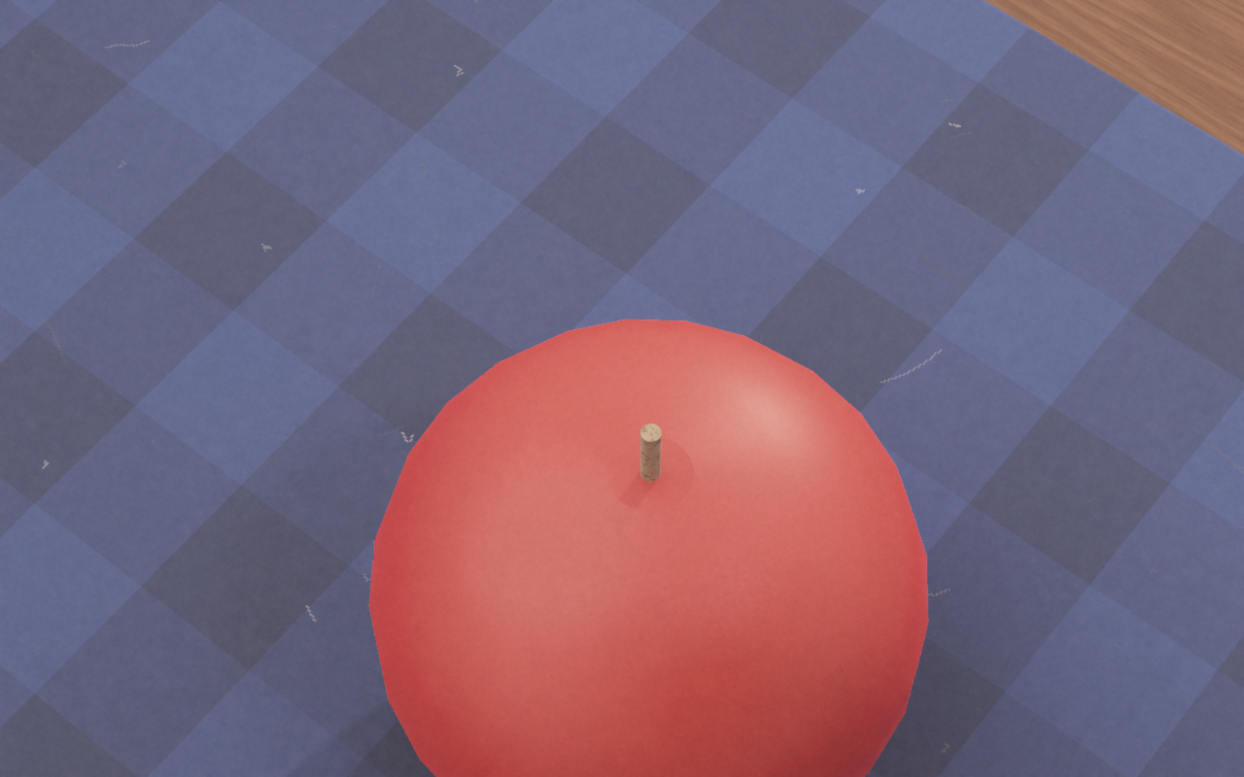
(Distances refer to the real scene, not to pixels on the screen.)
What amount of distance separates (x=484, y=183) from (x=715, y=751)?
137 mm

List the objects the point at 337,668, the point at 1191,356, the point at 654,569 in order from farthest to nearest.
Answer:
the point at 1191,356 > the point at 337,668 > the point at 654,569

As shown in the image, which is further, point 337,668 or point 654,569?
point 337,668

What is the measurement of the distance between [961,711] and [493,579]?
0.298 ft

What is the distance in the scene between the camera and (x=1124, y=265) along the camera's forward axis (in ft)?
1.396

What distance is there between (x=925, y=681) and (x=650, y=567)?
0.263ft

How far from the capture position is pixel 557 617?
0.324 metres

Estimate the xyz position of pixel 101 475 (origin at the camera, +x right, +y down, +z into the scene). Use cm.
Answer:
(-7.9, 1.3, 40.7)

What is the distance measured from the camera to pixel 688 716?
0.324 meters

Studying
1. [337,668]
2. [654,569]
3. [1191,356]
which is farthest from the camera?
[1191,356]

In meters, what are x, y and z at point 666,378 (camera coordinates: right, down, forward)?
(0.006, -0.001, 0.338)

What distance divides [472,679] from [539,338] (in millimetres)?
100

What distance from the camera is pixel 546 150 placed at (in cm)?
43.7

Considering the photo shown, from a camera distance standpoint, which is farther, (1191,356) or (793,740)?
(1191,356)

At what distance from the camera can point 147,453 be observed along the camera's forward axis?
16.10 inches

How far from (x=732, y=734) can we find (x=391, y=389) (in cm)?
11.0

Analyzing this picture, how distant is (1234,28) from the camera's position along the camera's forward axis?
57.92 inches

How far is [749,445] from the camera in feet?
1.091

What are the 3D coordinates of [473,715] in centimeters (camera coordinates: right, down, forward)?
(-1.8, 4.1, 33.1)

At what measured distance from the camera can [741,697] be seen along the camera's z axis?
325 mm

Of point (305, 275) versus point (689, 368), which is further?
point (305, 275)

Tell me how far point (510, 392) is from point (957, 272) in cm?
10.9

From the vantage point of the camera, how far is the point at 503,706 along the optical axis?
0.328 m
